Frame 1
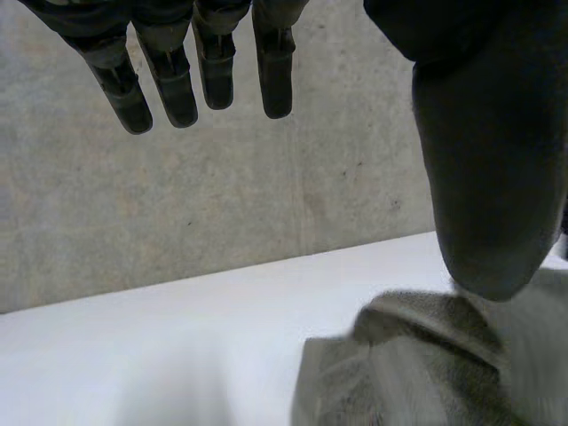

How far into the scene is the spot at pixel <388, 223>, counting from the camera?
29 in
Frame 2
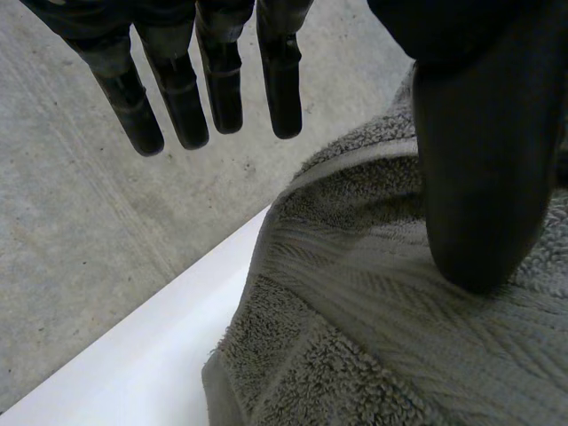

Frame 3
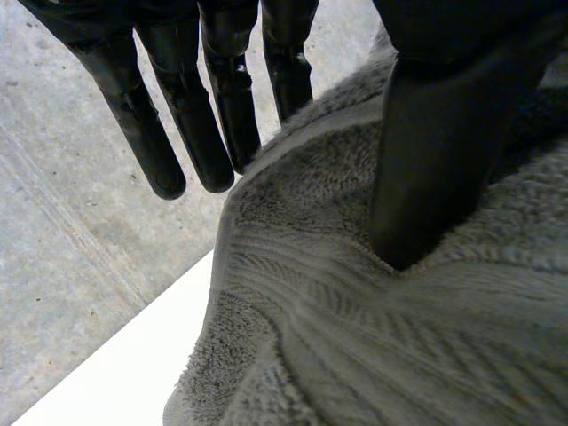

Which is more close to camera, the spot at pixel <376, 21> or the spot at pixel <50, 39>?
The spot at pixel <50, 39>
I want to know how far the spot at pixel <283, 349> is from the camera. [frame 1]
15 in
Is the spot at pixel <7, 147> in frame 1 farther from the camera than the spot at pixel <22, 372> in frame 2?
Yes
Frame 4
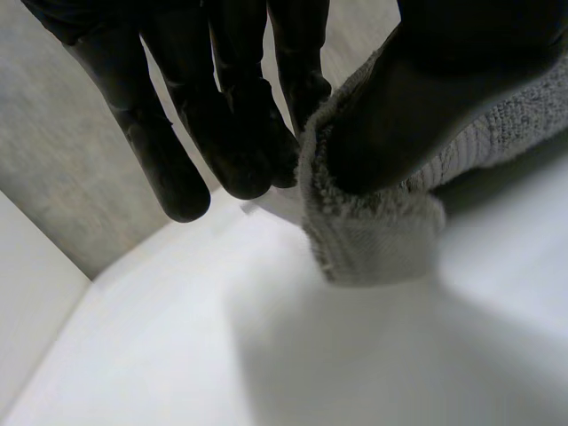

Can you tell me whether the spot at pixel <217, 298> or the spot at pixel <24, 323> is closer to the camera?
The spot at pixel <217, 298>
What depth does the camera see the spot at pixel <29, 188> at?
22 in
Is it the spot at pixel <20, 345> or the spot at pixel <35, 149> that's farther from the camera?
The spot at pixel <35, 149>
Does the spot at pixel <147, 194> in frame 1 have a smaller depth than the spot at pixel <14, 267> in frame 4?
No
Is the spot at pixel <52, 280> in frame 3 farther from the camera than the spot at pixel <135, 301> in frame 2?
No
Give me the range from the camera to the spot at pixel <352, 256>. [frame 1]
26 in
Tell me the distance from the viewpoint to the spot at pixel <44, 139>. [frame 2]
17 in
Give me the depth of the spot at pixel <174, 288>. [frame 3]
18 in
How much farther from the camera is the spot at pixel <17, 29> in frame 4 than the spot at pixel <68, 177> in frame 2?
3 in
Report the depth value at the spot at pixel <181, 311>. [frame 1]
20 in
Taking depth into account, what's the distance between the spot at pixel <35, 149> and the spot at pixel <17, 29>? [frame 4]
7 in
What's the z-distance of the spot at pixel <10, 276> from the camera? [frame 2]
15 in
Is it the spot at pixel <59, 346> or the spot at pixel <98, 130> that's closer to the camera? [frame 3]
The spot at pixel <59, 346>
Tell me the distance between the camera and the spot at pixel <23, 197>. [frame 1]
22 in
